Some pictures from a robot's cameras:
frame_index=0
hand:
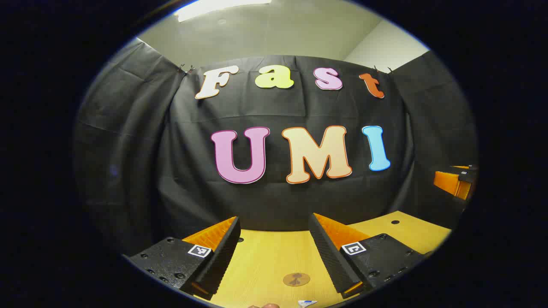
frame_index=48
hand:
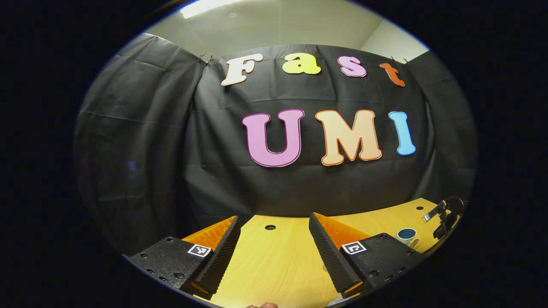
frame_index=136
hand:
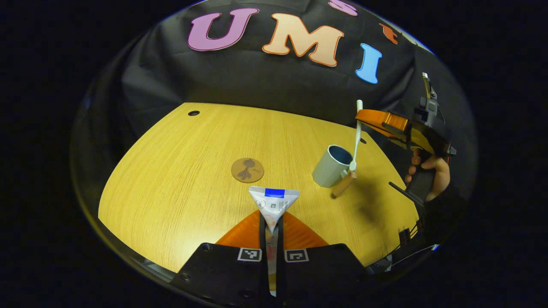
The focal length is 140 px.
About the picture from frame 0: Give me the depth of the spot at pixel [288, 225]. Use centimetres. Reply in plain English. Close to 64.1 cm.
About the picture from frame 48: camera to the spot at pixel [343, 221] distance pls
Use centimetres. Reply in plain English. Roughly 53.5 cm.
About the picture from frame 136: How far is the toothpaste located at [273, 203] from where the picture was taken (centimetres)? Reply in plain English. The camera is 12.6 cm from the toothpaste located at [273, 203].
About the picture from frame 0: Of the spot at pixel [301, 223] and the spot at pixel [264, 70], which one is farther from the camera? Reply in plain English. I think the spot at pixel [264, 70].
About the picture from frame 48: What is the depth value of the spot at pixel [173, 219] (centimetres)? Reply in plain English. Approximately 53.9 cm.
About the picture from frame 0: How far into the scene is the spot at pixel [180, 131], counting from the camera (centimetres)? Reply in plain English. It's about 68.7 cm away.
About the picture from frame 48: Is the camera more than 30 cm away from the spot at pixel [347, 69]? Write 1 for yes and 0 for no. 1
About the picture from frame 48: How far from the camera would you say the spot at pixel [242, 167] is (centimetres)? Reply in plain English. 69.9 cm, roughly.
